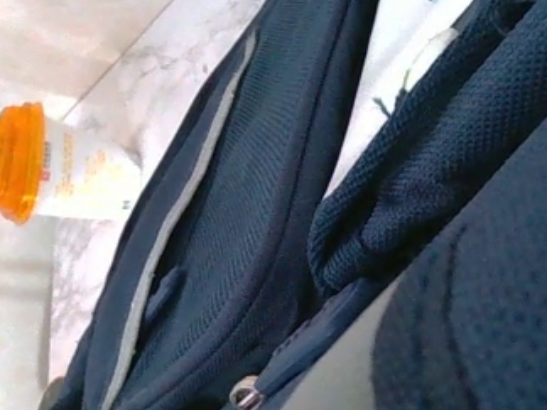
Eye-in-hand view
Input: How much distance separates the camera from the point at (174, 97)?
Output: 0.553 meters
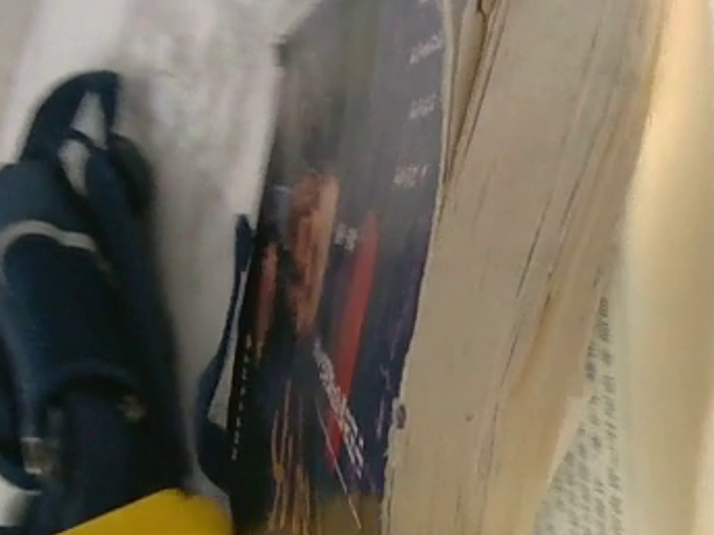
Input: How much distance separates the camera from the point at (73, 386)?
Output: 0.315 meters
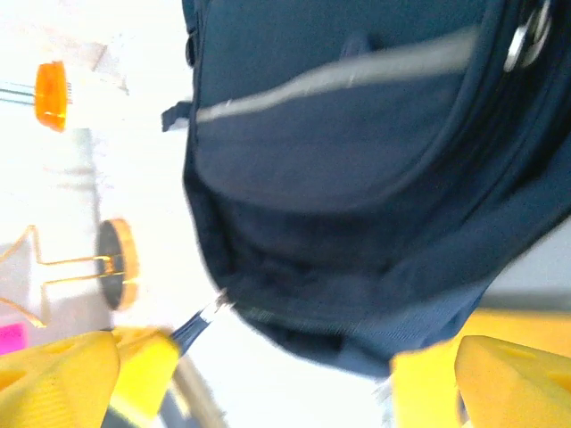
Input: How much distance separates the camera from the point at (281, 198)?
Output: 0.185 meters
